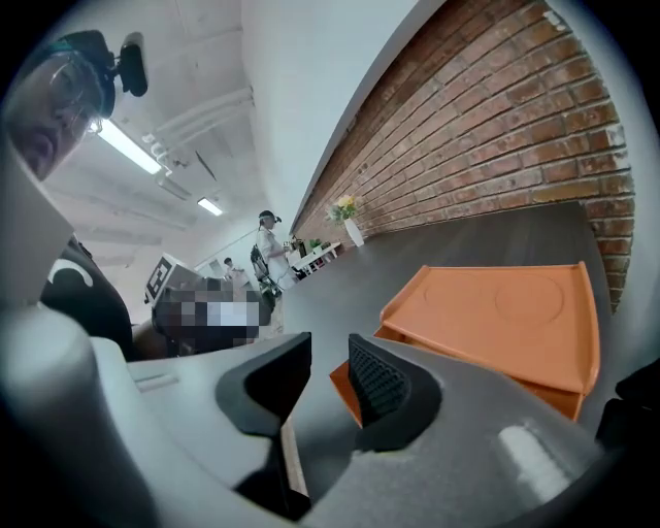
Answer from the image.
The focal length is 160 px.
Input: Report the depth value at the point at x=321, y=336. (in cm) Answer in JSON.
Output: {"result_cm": 36.8}
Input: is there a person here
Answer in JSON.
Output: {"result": true}
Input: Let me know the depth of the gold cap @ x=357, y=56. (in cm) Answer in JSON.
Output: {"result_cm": null}
